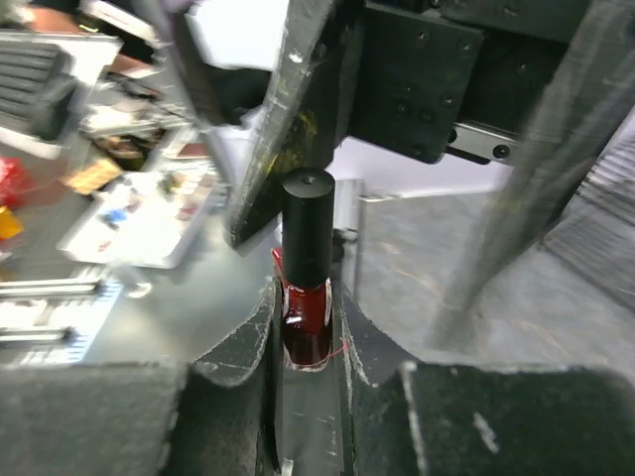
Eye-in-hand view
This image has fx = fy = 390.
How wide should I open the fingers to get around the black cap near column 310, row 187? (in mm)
It's about 14 mm across.

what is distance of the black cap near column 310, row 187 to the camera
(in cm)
10.3 cm.

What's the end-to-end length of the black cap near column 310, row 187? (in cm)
Approximately 3.7 cm.

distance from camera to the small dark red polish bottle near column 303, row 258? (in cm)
11.3 cm.

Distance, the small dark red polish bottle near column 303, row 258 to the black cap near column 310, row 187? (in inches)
~0.8 in

